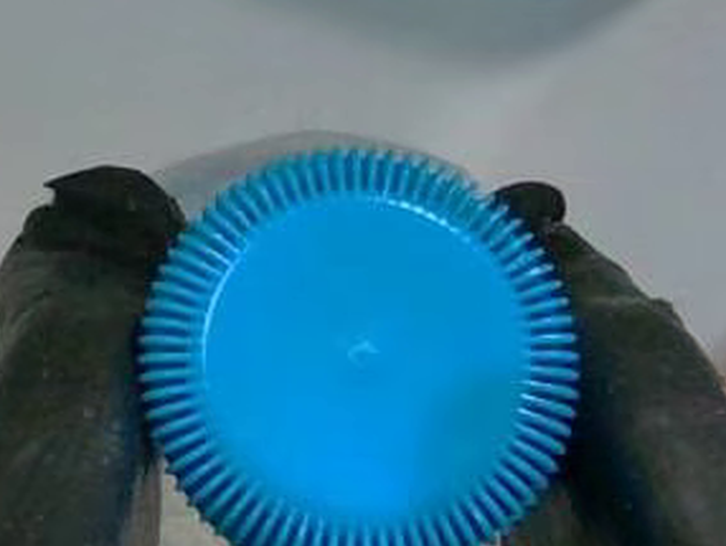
Find the distance between pixel (470, 430) and the camera. Use centimeters. Round it. It's 7 cm away.
The blue ribbed cap at (356, 359) — depth (centimeters)? Round it. I'd say 7 cm.
depth from camera for pixel (105, 458)
Use centimeters. Round it. That's 6 cm.
Which is nearer to the camera, would you say: pixel (250, 328) or pixel (633, 13)? Pixel (250, 328).
Which is the more distant of pixel (544, 97) and pixel (214, 415)? Pixel (544, 97), I'd say.
Measure the straight-line distance from pixel (105, 458) to the blue ribbed cap at (356, 359). Use centimeters. Round it. roughly 2 cm
Straight-line distance, pixel (633, 13) to pixel (544, 97) (centimeters)? Round it. It comes to 3 cm.
Please report the distance between the lens and pixel (321, 349). Use centimeters. Round it. Somewhere near 7 cm.
